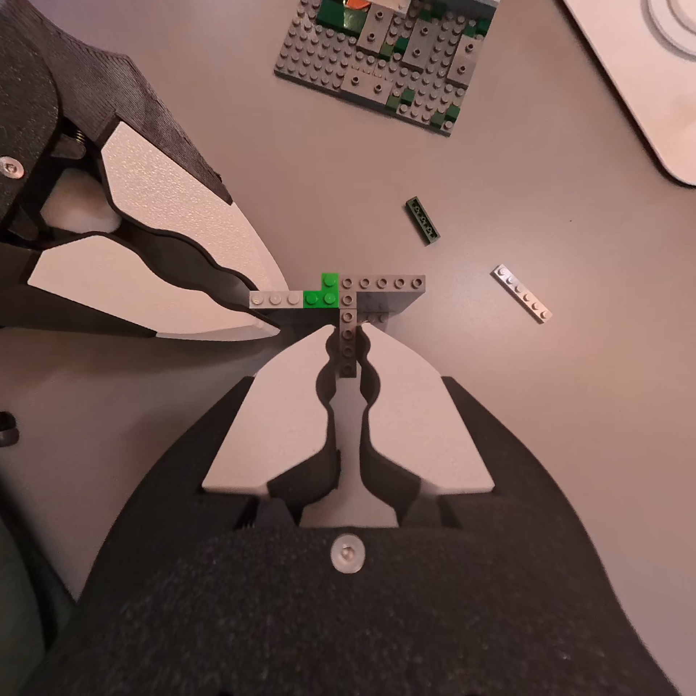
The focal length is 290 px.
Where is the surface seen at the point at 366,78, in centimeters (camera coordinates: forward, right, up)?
(19.6, 1.3, 18.0)

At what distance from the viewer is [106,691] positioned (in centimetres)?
3.7

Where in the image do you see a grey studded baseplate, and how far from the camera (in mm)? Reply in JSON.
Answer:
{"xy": [312, 56], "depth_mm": 199}

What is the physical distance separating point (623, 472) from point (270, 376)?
24.1cm

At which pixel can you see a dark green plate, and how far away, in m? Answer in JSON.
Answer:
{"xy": [423, 220], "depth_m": 0.195}

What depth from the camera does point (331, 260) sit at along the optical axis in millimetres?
198

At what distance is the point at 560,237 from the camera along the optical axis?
20.0 cm

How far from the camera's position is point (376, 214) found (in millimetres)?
199

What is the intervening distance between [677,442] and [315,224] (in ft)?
0.928

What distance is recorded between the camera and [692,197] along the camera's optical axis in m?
0.202

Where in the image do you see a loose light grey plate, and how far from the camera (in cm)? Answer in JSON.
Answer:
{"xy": [521, 294], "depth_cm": 19.6}

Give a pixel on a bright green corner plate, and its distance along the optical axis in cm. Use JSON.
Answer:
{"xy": [322, 295], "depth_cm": 13.3}

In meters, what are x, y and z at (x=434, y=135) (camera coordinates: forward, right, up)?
(0.202, 0.060, 0.147)

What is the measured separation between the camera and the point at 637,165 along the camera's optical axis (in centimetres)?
20.3

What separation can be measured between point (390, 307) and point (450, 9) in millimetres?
215

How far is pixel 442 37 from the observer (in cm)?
19.9

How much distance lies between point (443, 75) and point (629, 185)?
14.9 cm

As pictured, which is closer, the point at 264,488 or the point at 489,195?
the point at 264,488

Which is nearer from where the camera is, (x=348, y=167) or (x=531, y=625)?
(x=531, y=625)

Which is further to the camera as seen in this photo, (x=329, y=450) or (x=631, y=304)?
(x=631, y=304)

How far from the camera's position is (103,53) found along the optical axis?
9.4 cm
